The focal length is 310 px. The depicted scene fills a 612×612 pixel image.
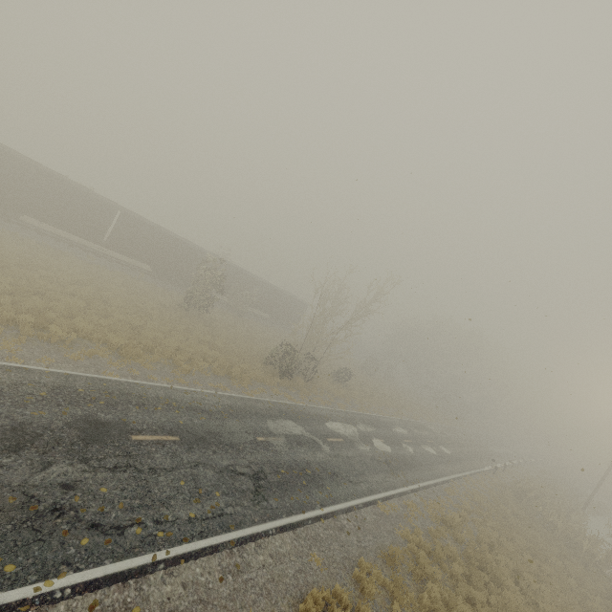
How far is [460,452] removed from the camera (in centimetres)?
2978

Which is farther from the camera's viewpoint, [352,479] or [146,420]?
[352,479]

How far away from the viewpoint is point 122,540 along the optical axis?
254 inches

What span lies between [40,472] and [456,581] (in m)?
13.9

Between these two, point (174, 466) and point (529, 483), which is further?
point (529, 483)

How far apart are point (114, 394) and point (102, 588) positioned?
6358mm

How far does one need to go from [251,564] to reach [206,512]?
1699 millimetres

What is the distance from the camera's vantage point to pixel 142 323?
19219mm

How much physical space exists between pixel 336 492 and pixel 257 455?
11.7 feet

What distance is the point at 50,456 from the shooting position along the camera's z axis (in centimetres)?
729

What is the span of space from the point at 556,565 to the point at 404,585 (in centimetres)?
1430

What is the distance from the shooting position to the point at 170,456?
9.33m

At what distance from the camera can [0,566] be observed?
5.09 m

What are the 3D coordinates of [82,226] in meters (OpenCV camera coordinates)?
(-18.60, -6.65, 25.48)

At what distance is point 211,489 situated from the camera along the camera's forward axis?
355 inches

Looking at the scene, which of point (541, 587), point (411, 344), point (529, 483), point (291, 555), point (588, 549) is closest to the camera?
point (291, 555)

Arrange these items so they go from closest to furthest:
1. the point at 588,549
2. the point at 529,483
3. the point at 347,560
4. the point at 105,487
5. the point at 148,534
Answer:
the point at 148,534
the point at 105,487
the point at 347,560
the point at 588,549
the point at 529,483

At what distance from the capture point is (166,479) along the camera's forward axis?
8461 mm

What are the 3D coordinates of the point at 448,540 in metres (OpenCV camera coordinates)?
(6.34, 10.49, 13.67)

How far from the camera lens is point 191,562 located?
6914 mm

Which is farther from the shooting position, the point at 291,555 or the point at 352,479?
the point at 352,479
